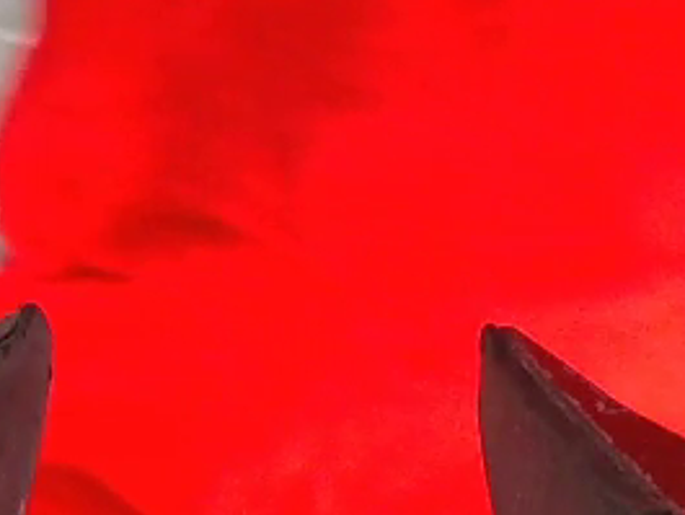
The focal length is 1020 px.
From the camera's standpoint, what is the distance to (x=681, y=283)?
0.735ft

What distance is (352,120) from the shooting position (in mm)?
176

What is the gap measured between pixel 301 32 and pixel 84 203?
0.055m

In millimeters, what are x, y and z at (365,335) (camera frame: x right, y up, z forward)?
(5, -17, 224)

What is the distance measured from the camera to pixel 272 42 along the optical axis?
0.163 meters

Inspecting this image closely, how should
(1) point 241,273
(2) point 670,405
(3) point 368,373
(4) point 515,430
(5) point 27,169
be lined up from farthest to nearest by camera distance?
(2) point 670,405 → (3) point 368,373 → (1) point 241,273 → (5) point 27,169 → (4) point 515,430

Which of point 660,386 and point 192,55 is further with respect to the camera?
point 660,386

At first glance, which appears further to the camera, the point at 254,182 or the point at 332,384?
the point at 332,384

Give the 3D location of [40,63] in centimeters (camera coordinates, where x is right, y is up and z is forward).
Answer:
(-5.0, 3.2, 16.5)

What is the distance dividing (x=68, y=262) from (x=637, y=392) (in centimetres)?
14.0

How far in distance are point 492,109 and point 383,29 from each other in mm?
28

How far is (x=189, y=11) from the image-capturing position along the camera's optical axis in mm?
158

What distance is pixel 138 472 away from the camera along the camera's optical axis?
253 mm

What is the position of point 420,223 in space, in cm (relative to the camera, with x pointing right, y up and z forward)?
(1.5, 0.7, 19.9)

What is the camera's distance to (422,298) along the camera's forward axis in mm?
217

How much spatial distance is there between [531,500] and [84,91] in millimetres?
99

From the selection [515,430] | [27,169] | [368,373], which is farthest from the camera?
[368,373]

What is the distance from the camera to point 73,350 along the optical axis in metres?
0.215

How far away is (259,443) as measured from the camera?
25.2cm

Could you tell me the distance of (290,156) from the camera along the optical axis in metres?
0.181

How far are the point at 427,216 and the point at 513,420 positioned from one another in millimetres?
74

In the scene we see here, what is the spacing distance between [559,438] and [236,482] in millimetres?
171

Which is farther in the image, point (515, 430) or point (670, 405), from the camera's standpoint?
point (670, 405)
